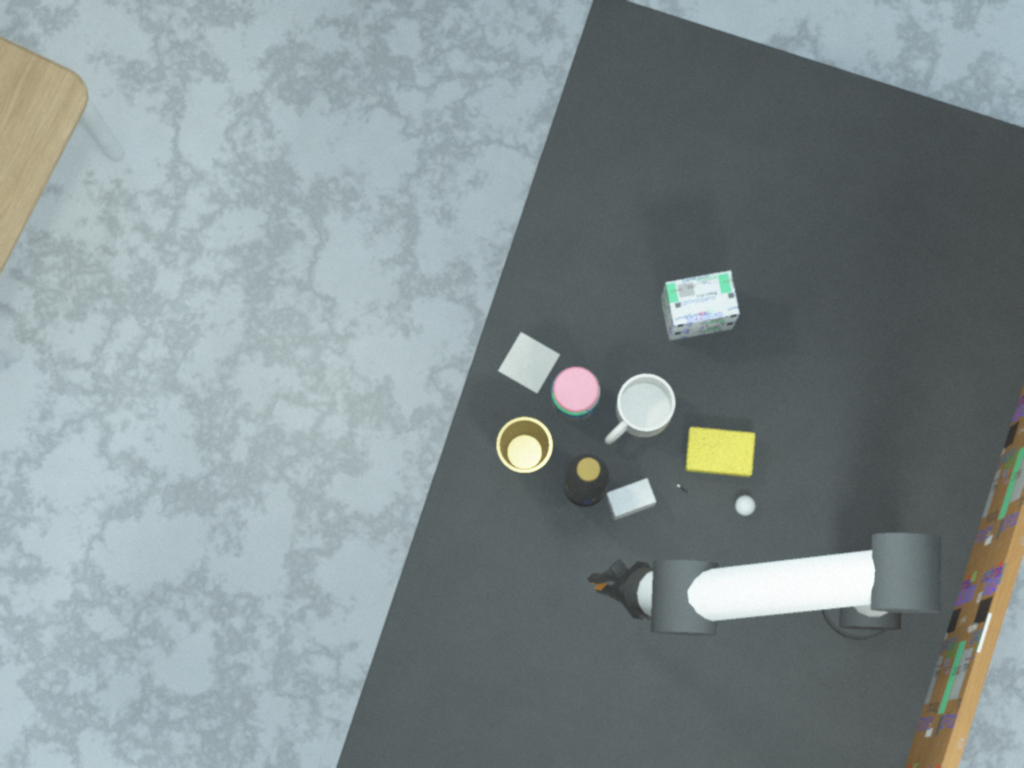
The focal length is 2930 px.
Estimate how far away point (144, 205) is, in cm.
495.5
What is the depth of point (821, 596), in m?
3.555
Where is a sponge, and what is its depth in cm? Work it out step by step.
Location: (720, 452)
Edge pixels: (687, 449), (752, 455)
Size in pixels = √((752 - 687)² + (455 - 449)²) = 65 px
Physical size ≈ 9.2 cm
Depth = focal length · physical size / size in pixels = 2930 · 9.2 / 65 = 414.7 cm
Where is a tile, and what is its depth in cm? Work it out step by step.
Location: (529, 362)
Edge pixels: (518, 381), (540, 343)
Size in pixels = √((540 - 518)² + (381 - 343)²) = 44 px
Physical size ≈ 6.2 cm
Depth = focal length · physical size / size in pixels = 2930 · 6.2 / 44 = 412.9 cm
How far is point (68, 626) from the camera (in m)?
4.864
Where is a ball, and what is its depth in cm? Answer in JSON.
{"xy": [745, 505], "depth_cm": 407.9}
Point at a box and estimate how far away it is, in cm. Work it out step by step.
Location: (630, 499)
Edge pixels: (609, 507), (651, 491)
Size in pixels = √((651 - 609)² + (507 - 491)²) = 45 px
Physical size ≈ 6.2 cm
Depth = focal length · physical size / size in pixels = 2930 · 6.2 / 45 = 403.7 cm
